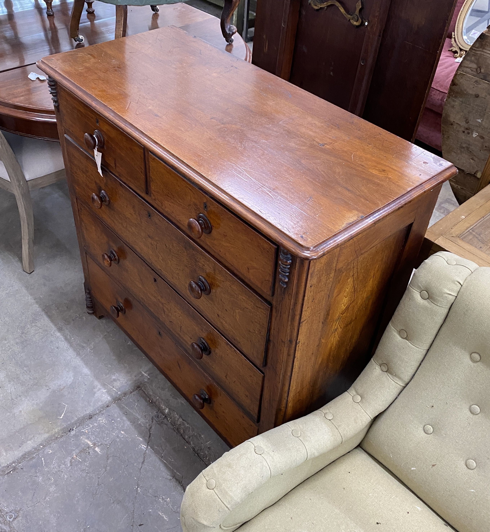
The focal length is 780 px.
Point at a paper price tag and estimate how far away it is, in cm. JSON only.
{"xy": [98, 157], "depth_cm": 173.2}
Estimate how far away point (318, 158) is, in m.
1.493
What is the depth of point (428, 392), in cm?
152.3
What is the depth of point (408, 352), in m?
1.531
